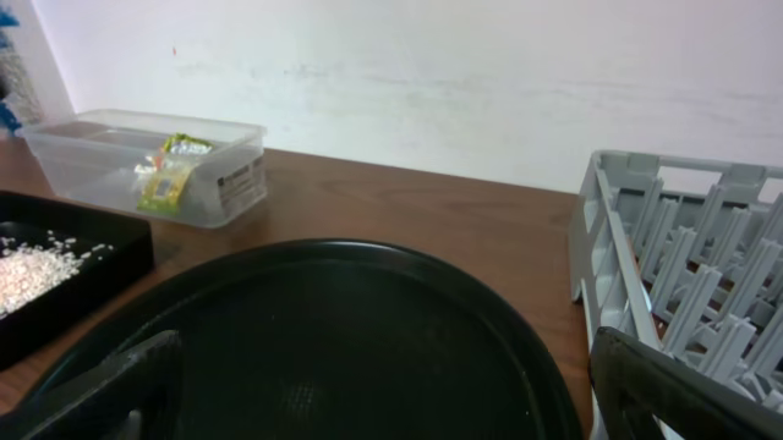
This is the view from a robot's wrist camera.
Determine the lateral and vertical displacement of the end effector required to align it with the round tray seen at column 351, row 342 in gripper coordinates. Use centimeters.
3.1 left, then 15.8 down
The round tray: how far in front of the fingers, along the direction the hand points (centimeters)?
18.2
